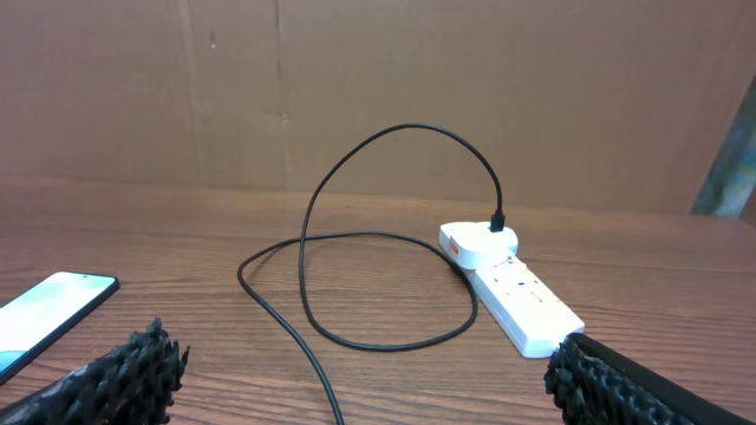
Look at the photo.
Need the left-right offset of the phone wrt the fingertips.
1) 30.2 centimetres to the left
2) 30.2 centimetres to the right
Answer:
1) 30.2 centimetres to the left
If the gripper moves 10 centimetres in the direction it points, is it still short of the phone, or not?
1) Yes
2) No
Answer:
1) Yes
